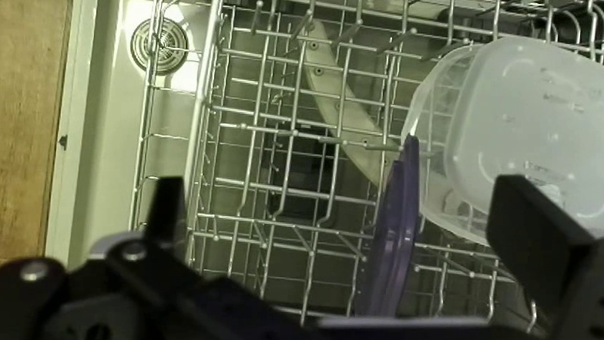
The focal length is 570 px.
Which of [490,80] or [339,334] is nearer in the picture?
[339,334]

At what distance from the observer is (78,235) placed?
823 millimetres

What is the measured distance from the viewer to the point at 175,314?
91 mm

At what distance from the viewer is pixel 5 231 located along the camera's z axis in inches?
38.86

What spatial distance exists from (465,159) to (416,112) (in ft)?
0.178

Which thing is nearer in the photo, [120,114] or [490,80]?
[490,80]

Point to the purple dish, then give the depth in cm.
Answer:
[392, 231], 37.5 cm

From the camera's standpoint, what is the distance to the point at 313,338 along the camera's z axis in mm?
86

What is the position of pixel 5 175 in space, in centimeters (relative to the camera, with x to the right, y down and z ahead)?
(-54.0, 1.1, 97.6)

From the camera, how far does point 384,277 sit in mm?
369

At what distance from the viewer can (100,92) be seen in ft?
2.659

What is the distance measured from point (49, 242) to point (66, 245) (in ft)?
0.091

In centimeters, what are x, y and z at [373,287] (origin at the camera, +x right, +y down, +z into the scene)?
(4.5, 7.5, 37.4)

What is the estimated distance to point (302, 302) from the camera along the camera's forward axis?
88.5 cm

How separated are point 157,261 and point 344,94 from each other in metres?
0.404

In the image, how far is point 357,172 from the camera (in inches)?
34.94

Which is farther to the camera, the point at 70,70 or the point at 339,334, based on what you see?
the point at 70,70

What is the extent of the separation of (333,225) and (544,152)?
19.35 inches
